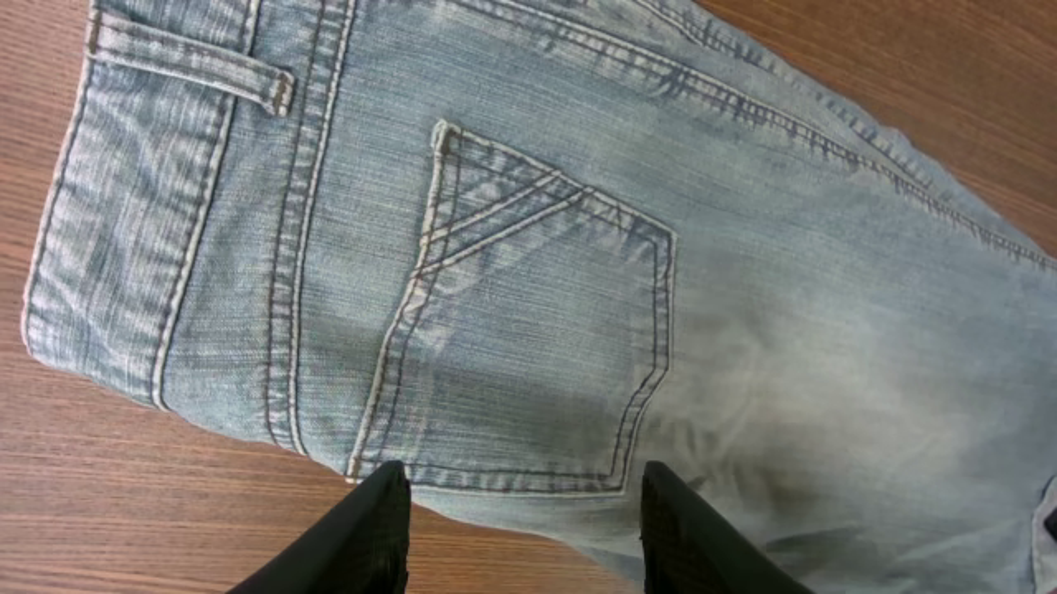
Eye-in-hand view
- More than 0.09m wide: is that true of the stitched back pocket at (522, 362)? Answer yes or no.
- yes
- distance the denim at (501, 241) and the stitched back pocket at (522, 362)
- 0.051m
